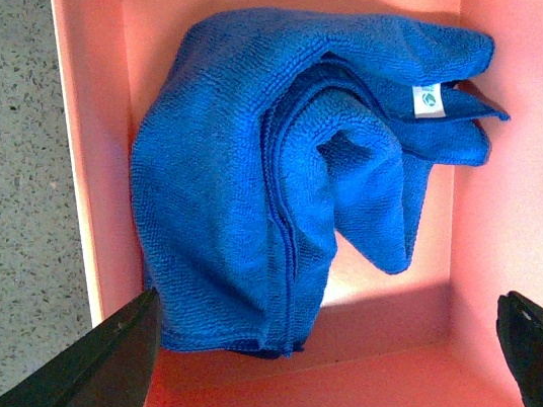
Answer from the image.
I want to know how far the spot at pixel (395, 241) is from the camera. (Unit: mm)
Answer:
248 mm
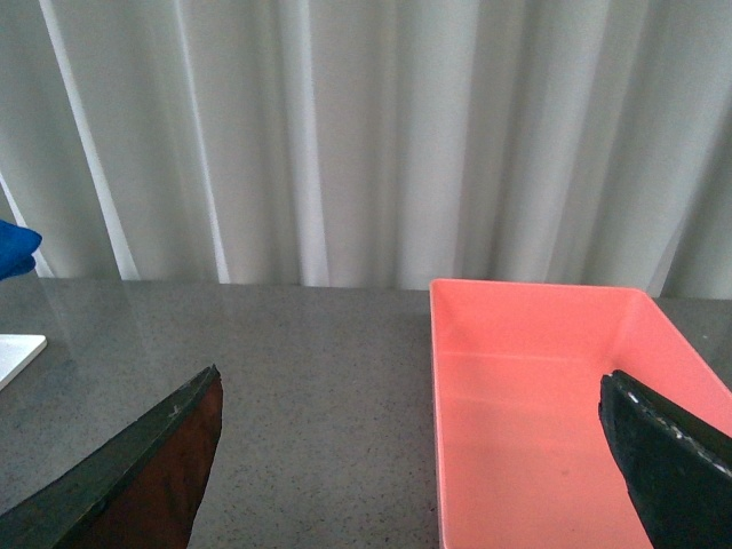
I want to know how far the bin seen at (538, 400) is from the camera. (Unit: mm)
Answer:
505 mm
